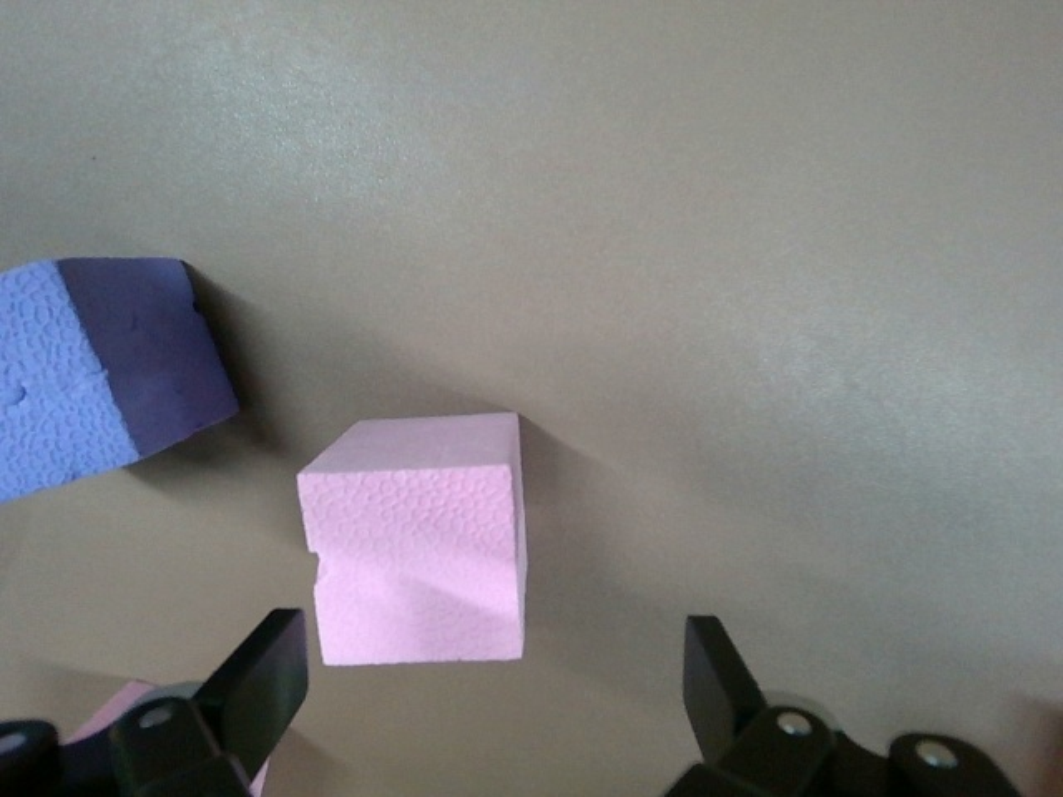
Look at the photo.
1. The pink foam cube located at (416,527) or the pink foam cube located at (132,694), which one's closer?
The pink foam cube located at (416,527).
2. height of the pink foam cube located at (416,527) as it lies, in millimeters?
62 mm.
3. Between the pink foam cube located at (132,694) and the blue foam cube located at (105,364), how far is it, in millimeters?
156 mm.
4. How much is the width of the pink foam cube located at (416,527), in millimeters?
61 mm.
